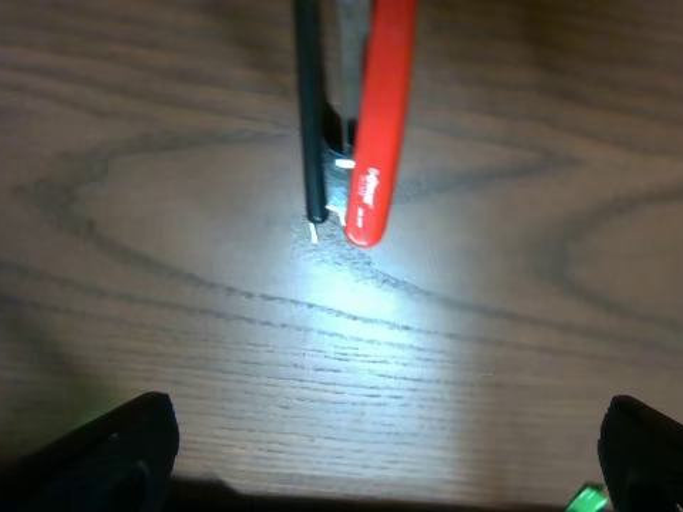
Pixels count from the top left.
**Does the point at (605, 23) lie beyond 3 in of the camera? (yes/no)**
yes

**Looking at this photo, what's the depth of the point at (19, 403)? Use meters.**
roughly 0.244 m

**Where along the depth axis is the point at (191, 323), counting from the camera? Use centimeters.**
roughly 21.7 cm

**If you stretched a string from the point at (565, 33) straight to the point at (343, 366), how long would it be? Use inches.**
roughly 6.5 in

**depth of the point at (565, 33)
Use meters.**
roughly 0.156 m

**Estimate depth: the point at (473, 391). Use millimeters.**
roughly 222 mm

